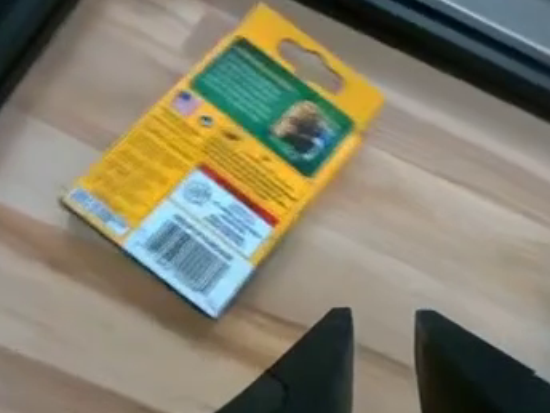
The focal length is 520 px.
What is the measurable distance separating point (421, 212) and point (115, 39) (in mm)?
146

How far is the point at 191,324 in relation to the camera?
19.1 centimetres

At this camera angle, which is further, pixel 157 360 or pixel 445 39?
pixel 445 39

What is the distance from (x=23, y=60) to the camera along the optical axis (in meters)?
0.214

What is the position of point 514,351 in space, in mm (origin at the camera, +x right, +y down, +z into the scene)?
(99, 60, 202)

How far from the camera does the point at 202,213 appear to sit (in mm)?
199

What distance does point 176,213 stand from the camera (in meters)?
0.198

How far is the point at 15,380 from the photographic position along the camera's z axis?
0.179m

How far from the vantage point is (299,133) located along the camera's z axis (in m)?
0.214

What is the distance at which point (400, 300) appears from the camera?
0.203 meters

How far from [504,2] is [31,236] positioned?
0.237 meters

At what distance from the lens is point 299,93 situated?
0.220 m

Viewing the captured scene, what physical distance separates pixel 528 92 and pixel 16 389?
0.240 meters

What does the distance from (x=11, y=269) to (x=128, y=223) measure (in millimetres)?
42

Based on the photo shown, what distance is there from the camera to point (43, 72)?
0.709 ft

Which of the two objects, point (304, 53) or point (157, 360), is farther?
point (304, 53)

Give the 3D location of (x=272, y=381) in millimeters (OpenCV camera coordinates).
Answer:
(0, 25, 72)

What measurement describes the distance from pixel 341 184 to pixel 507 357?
0.145 metres

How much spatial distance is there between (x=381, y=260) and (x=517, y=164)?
0.084m

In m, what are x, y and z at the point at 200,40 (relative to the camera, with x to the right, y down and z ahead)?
(-0.031, -0.070, 0.230)

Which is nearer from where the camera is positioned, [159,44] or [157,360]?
[157,360]
